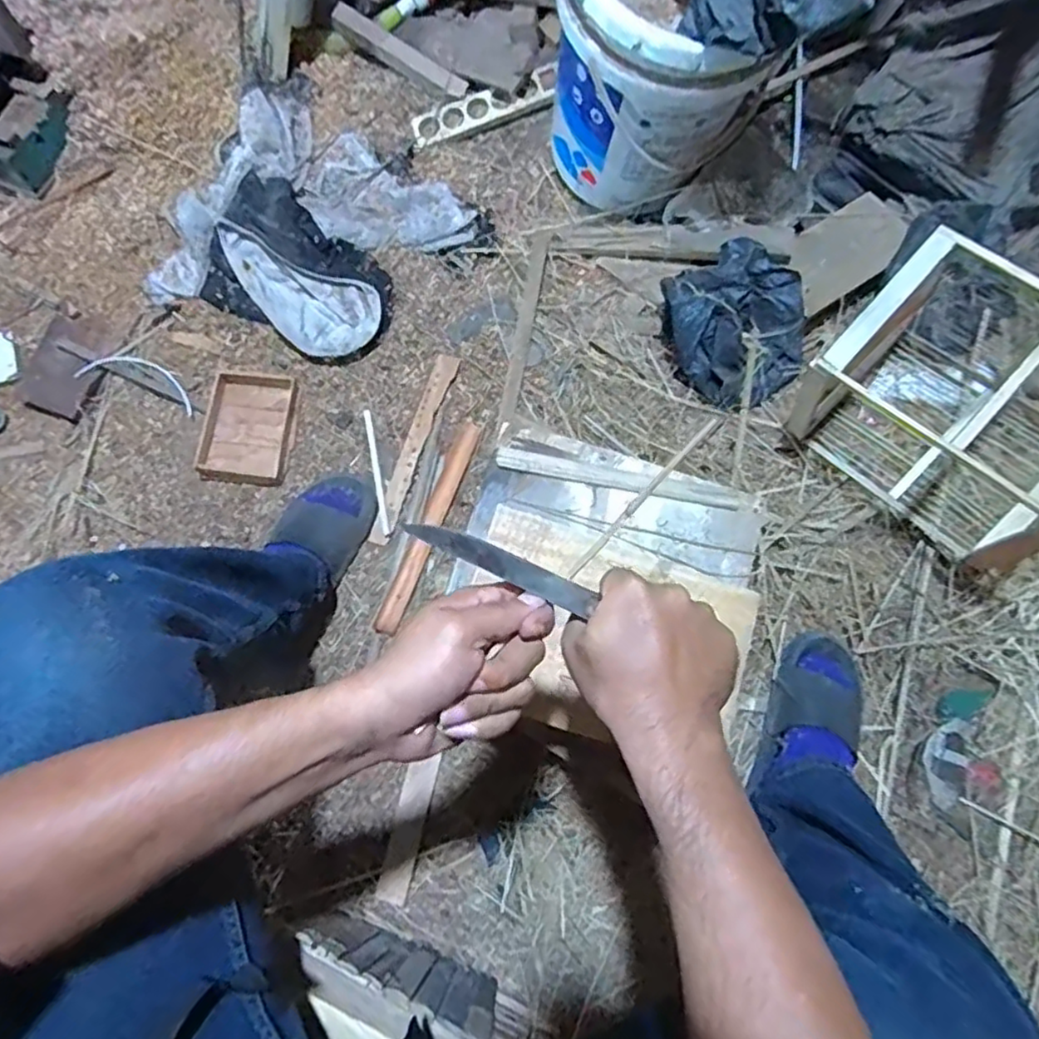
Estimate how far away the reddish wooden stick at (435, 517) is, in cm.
93.8
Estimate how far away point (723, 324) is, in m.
0.909
